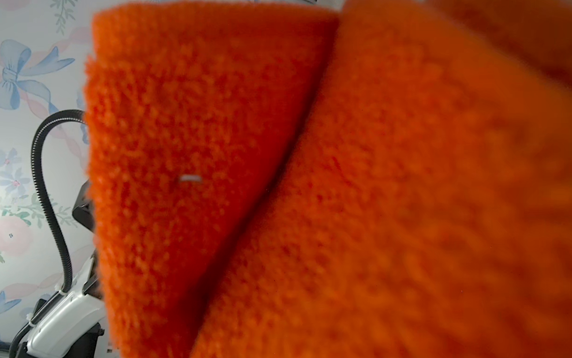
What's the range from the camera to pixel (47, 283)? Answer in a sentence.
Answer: It's about 66.3 centimeters away.
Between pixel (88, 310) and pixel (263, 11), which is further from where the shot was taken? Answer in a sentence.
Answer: It would be pixel (88, 310).
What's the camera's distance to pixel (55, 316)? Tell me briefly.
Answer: Somewhere near 36.2 centimeters.
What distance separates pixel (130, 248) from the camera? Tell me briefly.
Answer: Close to 5.4 centimeters.
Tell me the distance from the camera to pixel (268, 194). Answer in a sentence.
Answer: It's about 6.5 centimeters away.
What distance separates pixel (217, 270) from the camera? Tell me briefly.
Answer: Roughly 6.3 centimeters.
